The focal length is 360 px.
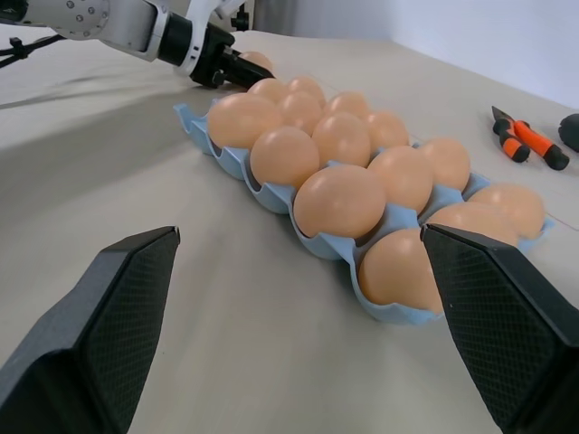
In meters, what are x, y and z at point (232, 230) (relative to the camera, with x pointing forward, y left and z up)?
(0.219, 0.033, -0.009)

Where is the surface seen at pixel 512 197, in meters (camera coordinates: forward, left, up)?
(0.210, -0.133, 0.011)

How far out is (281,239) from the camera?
0.717ft

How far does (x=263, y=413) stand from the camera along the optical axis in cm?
13.3

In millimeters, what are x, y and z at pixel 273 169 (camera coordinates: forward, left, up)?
(205, 7, 26)

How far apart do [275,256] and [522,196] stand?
14.9 centimetres

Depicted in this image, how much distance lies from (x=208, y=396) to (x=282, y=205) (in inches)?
4.21

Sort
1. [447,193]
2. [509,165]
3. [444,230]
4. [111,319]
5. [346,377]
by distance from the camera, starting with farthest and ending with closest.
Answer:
1. [509,165]
2. [447,193]
3. [346,377]
4. [444,230]
5. [111,319]

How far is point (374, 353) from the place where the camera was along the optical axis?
16.2cm

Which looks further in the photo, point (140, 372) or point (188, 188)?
point (188, 188)

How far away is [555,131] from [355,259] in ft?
1.496

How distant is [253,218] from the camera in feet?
0.760

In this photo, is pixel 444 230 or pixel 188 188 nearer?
pixel 444 230

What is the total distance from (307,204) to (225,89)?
28.3 centimetres

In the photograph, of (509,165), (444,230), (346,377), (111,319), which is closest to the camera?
(111,319)

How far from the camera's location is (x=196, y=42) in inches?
13.85

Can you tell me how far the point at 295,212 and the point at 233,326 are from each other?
0.066m

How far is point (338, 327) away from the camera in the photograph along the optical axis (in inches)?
6.74

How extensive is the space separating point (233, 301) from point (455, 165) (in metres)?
0.171

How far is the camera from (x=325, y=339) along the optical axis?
6.48 inches

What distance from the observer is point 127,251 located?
73 mm

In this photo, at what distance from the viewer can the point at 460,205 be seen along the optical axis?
0.643 ft

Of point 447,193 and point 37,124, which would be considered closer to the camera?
point 447,193
